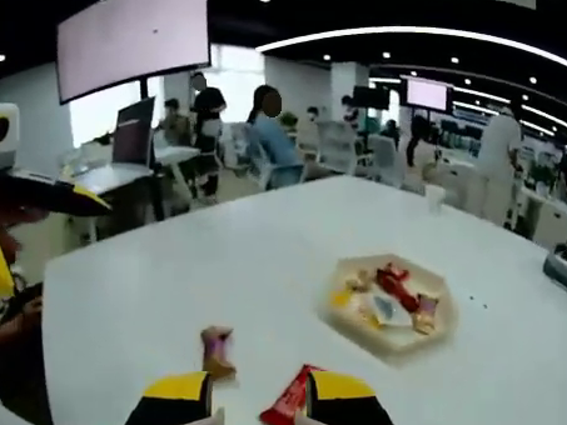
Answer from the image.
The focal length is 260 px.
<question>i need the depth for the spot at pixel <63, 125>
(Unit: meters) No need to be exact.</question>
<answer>about 2.86 meters</answer>
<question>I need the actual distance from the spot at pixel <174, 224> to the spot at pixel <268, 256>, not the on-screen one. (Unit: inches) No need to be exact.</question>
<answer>about 11 inches</answer>
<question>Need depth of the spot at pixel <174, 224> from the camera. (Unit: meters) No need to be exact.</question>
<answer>about 0.63 meters</answer>
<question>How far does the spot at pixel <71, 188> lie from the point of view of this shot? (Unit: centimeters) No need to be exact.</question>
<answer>about 20 centimeters</answer>
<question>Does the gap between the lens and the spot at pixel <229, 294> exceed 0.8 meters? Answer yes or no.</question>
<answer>no</answer>
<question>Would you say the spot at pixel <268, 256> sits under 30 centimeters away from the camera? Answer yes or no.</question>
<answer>no</answer>
